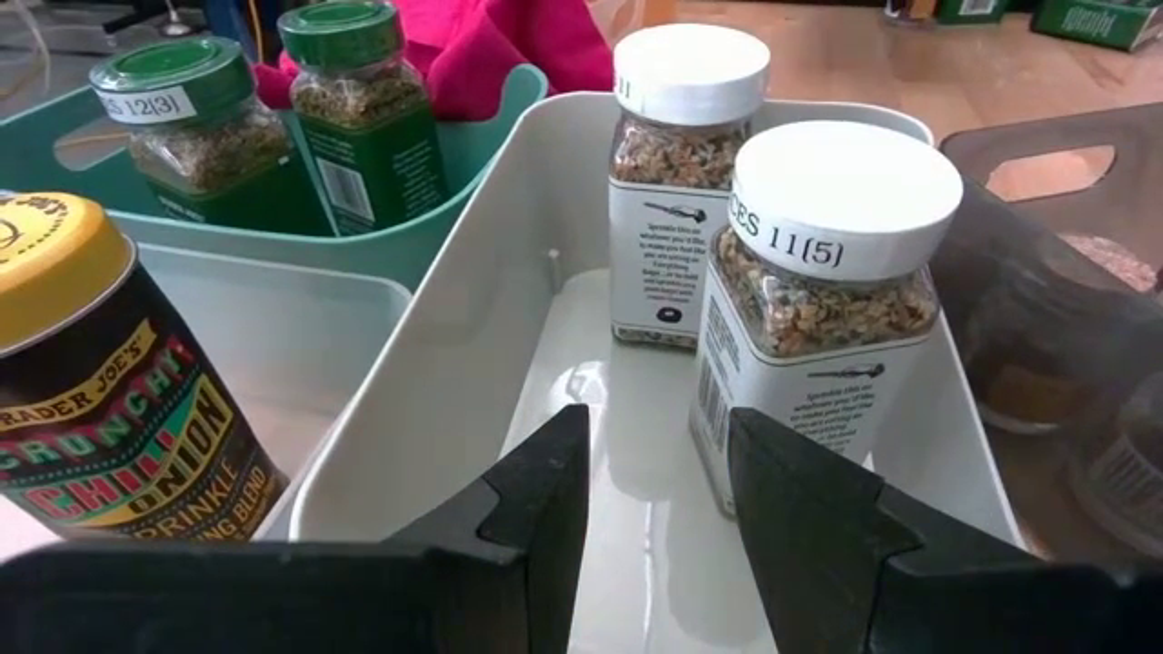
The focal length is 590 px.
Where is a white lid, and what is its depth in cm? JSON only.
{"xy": [687, 66], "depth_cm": 16.7}
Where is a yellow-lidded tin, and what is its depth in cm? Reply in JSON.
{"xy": [135, 462], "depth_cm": 13.6}
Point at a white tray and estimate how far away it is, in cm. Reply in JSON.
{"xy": [502, 351], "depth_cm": 20.8}
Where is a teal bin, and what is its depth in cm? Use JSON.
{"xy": [393, 253], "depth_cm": 17.3}
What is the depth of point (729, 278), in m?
0.145
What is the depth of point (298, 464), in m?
0.213
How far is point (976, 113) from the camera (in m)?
0.418
